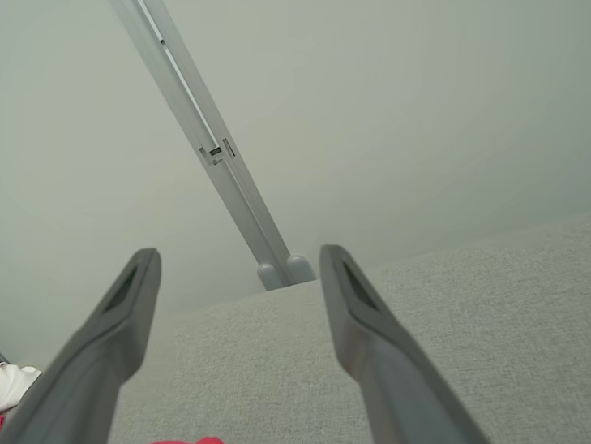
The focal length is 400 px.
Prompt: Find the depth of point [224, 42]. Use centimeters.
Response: 61.4 centimeters from the camera.

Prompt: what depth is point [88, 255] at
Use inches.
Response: Close to 34.4 inches.

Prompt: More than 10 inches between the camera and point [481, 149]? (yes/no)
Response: yes

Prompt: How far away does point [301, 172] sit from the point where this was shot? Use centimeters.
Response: Somewhere near 70.7 centimeters.

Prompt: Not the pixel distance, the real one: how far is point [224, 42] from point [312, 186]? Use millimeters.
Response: Straight line: 277 millimeters.

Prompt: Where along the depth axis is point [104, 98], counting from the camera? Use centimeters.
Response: Its depth is about 68.2 centimeters.

